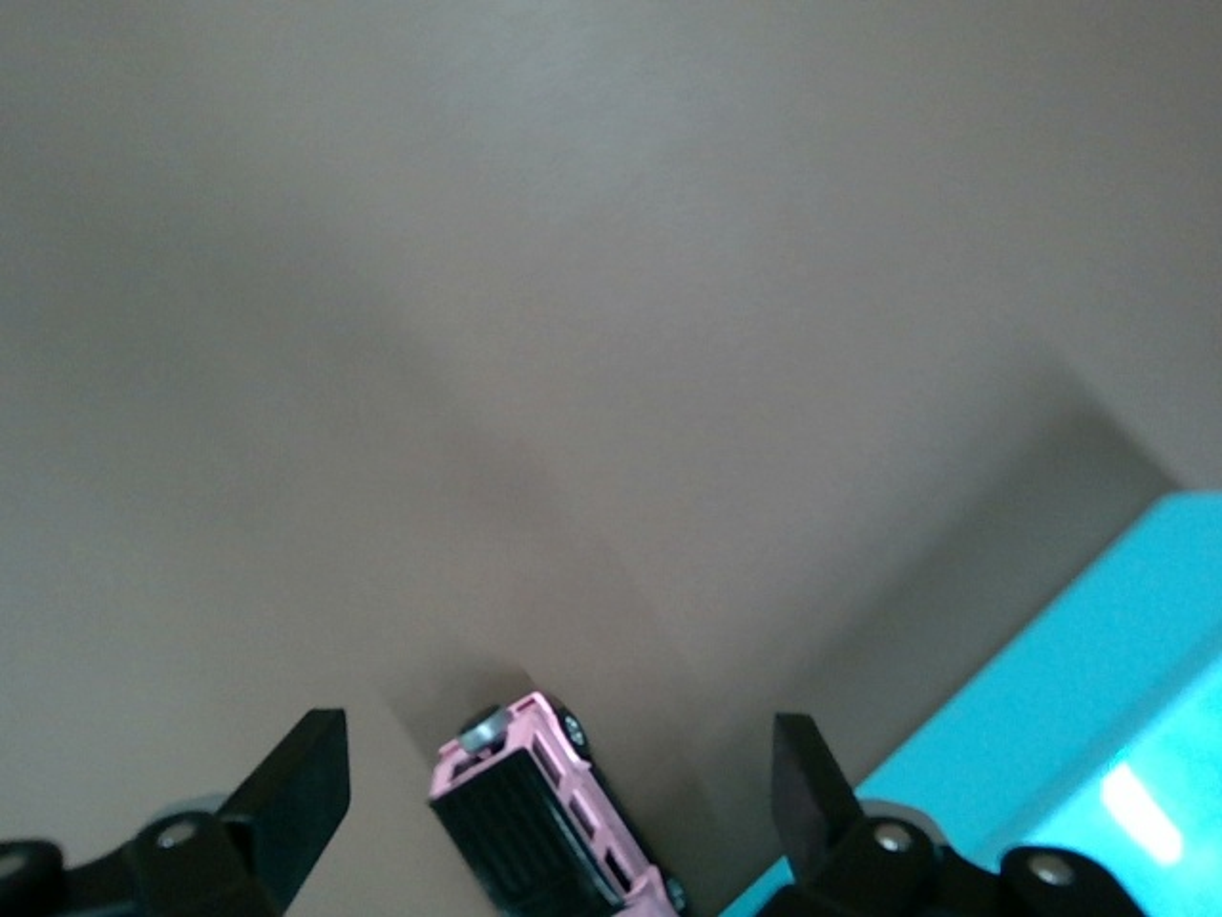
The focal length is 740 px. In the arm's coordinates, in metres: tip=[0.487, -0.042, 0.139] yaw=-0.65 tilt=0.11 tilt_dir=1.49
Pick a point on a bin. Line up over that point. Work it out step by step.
Bin: at (1127, 648)
Where the gripper would land: (607, 596)
Gap right in the image ~ 0.173 m
Gap up in the image ~ -0.006 m
Image right, in the arm's axes = (cos(yaw), sin(yaw)) = (cos(-0.65), sin(-0.65)) = (0.796, -0.605)
Image up, in the arm's axes = (-sin(yaw), cos(yaw)) = (0.605, 0.796)
Move = gap right * image right + gap up * image up = 0.173 * (0.796, -0.605) + (-0.006) * (0.605, 0.796) = (0.134, -0.109) m
New position = tip + move = (0.487, -0.042) + (0.134, -0.109) = (0.621, -0.151) m
Distance to move = sqrt(0.134**2 + (-0.109)**2) = 0.173 m
Lined up already (within 0.02 m)? 0.173 >= 0.02, so no
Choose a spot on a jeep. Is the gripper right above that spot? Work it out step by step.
Jeep: at (545, 812)
Where the gripper would land: (607, 596)
Gap right in the image ~ -0.021 m
Gap up in the image ~ -0.070 m
Image right, in the arm's axes = (cos(yaw), sin(yaw)) = (cos(-0.65), sin(-0.65)) = (0.796, -0.605)
Image up, in the arm's axes = (-sin(yaw), cos(yaw)) = (0.605, 0.796)
Move = gap right * image right + gap up * image up = -0.021 * (0.796, -0.605) + (-0.070) * (0.605, 0.796) = (-0.059, -0.043) m
New position = tip + move = (0.487, -0.042) + (-0.059, -0.043) = (0.428, -0.085) m
Distance to move = sqrt((-0.059)**2 + (-0.043)**2) = 0.073 m
Lined up (within 0.02 m)? 0.073 >= 0.02, so no
